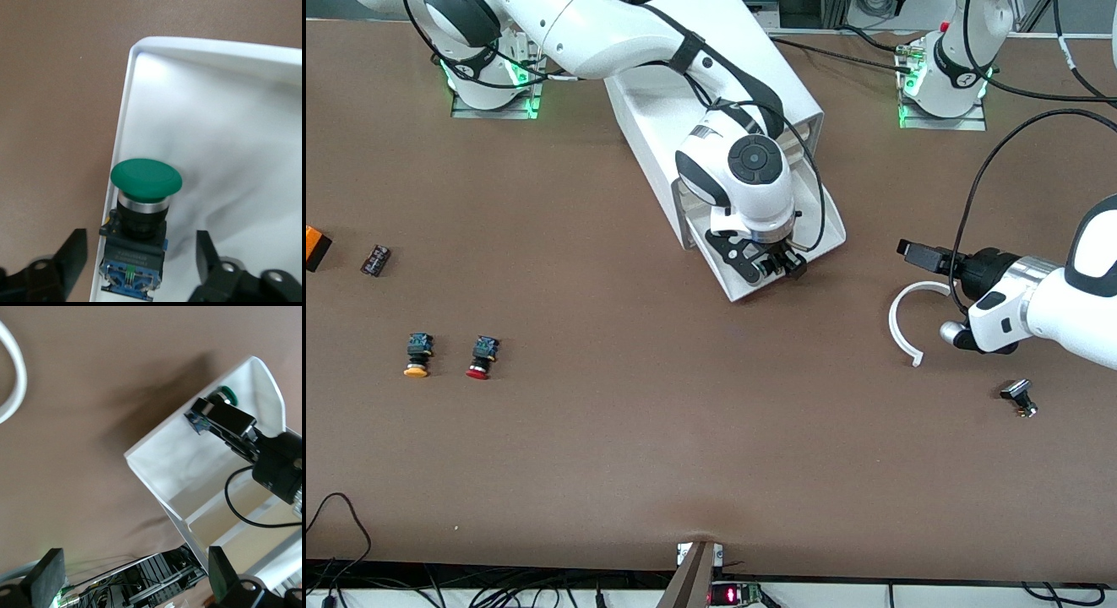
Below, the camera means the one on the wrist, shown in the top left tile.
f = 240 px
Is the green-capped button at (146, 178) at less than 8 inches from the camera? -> Yes
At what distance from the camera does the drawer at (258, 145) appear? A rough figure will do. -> That's 5 inches.
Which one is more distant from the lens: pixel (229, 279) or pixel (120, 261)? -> Pixel (120, 261) is further away.
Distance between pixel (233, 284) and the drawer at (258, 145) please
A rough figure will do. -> About 3 inches apart.
